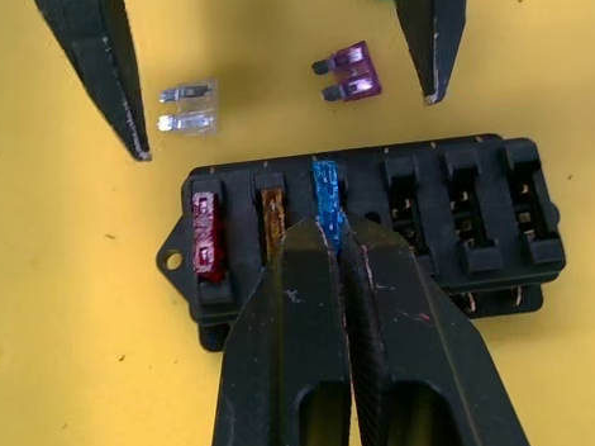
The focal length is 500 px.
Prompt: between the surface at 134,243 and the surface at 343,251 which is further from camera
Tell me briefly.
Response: It's the surface at 134,243.

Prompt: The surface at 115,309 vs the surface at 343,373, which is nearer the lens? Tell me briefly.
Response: It's the surface at 343,373.

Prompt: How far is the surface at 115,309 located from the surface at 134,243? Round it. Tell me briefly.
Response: Roughly 0.02 metres.

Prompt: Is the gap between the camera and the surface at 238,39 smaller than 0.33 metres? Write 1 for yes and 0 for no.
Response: 1

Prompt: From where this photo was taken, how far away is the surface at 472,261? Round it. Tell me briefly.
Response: 0.13 metres.

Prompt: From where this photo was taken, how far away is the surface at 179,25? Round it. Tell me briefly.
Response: About 0.17 metres from the camera.

